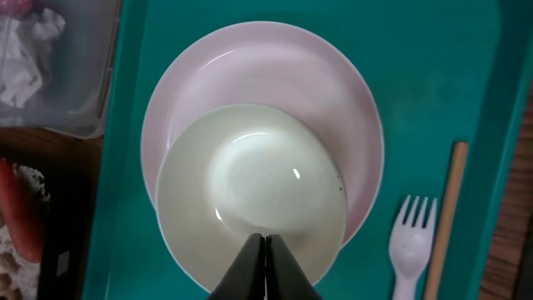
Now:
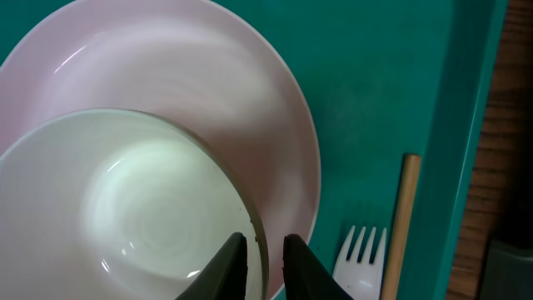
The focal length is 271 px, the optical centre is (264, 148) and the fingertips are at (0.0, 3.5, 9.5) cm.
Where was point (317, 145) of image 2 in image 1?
[381, 131]
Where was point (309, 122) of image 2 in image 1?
[375, 114]
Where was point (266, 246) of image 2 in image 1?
[347, 198]
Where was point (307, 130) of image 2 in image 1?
[373, 120]
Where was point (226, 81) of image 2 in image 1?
[311, 85]
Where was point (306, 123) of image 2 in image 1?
[373, 115]
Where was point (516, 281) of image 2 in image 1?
out of view
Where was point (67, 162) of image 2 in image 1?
[206, 138]
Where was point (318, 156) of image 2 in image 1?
[381, 138]
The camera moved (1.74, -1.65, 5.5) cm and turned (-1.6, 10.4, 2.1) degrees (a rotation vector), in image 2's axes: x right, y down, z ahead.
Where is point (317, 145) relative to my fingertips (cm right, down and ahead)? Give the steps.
Same point in image 1: (381, 131)
Lens distortion: small
Without the rotation = (381, 131) rotated by (1.6, -10.4, -2.1) degrees = (326, 121)
Parallax in y = 121 - 145 = -24 px
Pixels from centre = 121 - 148 = -27 px
Depth = (focal length × move down - pixels from centre × move ahead) / parallax = (271 × (-1.65) - (-27) × 5.5) / (-24) = (-447.15 - (-148.5)) / (-24) = -298.65 / (-24) = 12.4 cm
Right of the camera = (x - centre x) × depth / focal length = (317 - 264) × 12.4 / 271 = 2.4 cm
Down from the camera = (y - centre y) × depth / focal length = (145 - 148) × 12.4 / 271 = -0.1 cm
Offset = (right, down, depth) - fingertips = (2.4, -0.1, 12.4) - (0.0, 3.5, 9.5) = (2.4, -3.6, 2.9) cm
Between the fingers? no
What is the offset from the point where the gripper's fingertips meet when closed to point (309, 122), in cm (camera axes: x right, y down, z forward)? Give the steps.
Same point in image 1: (375, 114)
Lens distortion: small
Without the rotation = (375, 114) rotated by (1.6, -10.4, -2.1) degrees = (320, 105)
Parallax in y = 105 - 122 = -17 px
Pixels from centre = 105 - 148 = -43 px
Depth = (focal length × move down - pixels from centre × move ahead) / parallax = (271 × (-1.65) - (-43) × 5.5) / (-17) = (-447.15 - (-236.5)) / (-17) = -210.65 / (-17) = 12.4 cm
Right of the camera = (x - centre x) × depth / focal length = (309 - 264) × 12.4 / 271 = 2.1 cm
Down from the camera = (y - centre y) × depth / focal length = (122 - 148) × 12.4 / 271 = -1.2 cm
Offset = (right, down, depth) - fingertips = (2.1, -1.2, 12.4) - (0.0, 3.5, 9.5) = (2.1, -4.7, 2.9) cm
Between the fingers? no
